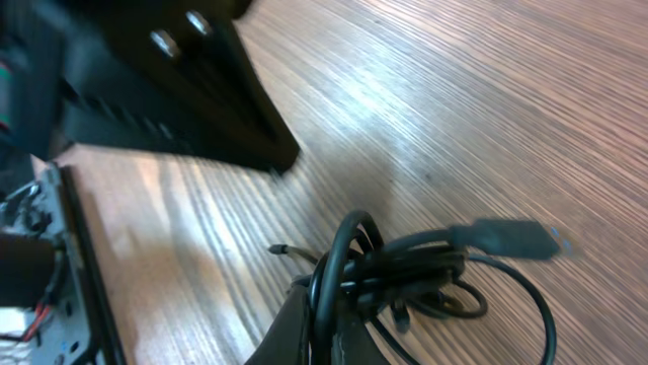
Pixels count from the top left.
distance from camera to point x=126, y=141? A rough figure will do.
4 inches
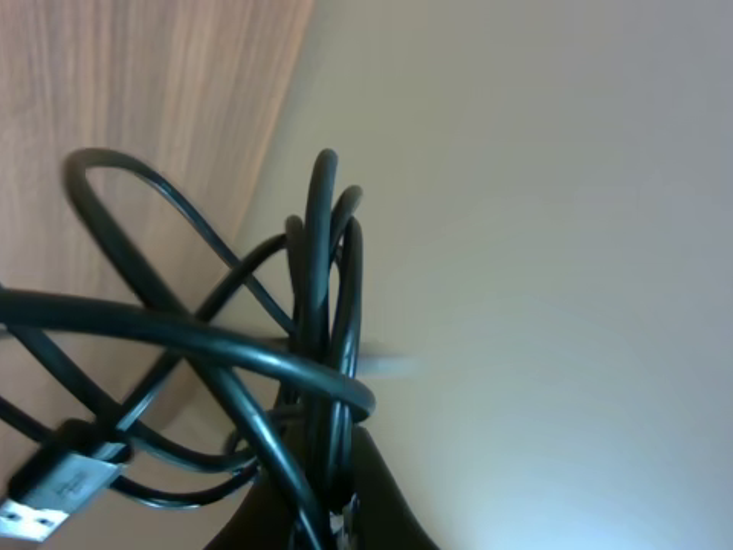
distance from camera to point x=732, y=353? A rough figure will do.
18 inches
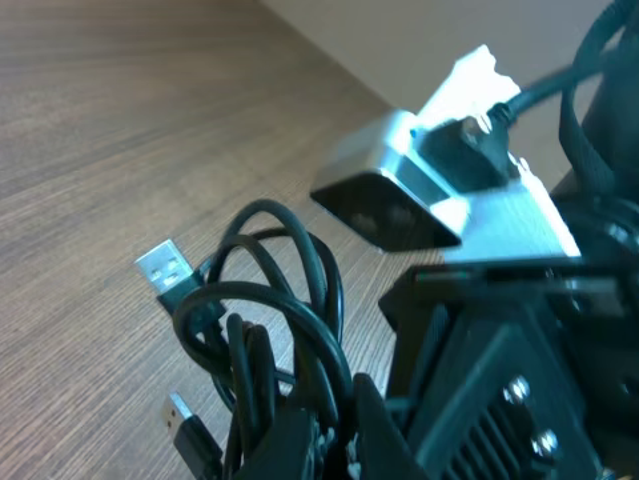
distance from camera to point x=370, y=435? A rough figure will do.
3 inches
